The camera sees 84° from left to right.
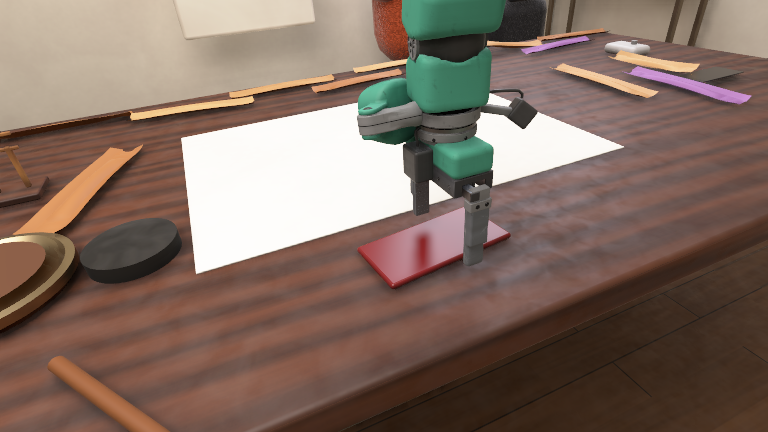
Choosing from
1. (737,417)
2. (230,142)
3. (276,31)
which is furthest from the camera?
(276,31)

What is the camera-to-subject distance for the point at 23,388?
40.4 centimetres

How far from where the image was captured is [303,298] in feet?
1.586

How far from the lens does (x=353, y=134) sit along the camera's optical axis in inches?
34.99

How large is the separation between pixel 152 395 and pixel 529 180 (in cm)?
57.1

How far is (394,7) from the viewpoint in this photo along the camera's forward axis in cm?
200.9

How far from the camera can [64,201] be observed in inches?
27.47

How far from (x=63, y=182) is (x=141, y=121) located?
1.065 feet

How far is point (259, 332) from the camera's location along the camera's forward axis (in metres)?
0.444

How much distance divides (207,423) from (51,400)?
6.18 inches

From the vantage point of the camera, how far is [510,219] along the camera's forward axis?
0.591m

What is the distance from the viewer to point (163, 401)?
38.2 centimetres

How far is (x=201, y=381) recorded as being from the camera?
39.8cm

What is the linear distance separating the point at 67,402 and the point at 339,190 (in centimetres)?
42.4

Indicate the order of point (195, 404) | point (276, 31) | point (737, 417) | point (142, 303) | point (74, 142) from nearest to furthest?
point (195, 404), point (142, 303), point (74, 142), point (737, 417), point (276, 31)

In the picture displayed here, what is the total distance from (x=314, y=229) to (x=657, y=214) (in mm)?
465

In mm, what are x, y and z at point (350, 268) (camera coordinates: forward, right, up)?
(523, -41, -64)

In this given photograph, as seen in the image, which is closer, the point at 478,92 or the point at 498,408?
the point at 478,92

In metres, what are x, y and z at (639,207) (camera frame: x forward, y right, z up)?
(0.595, 0.354, 0.012)

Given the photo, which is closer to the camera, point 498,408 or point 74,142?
point 74,142

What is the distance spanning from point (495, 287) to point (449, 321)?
0.074 metres

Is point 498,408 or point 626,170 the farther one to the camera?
point 498,408

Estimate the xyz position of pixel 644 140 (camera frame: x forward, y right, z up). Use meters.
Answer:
(0.778, 0.472, 0.137)
